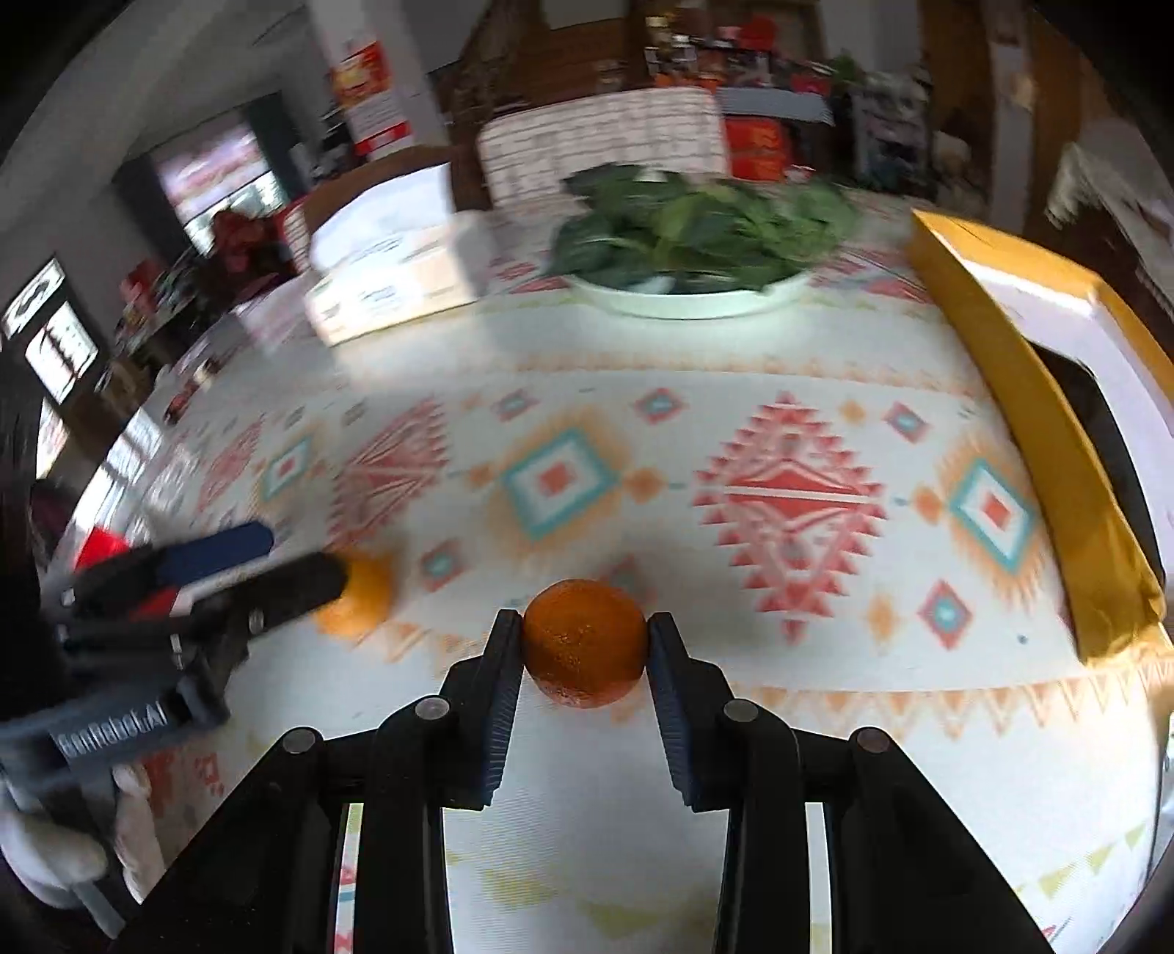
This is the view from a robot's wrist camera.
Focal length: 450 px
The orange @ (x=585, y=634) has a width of 3 cm.
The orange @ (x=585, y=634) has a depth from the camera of 10 cm.
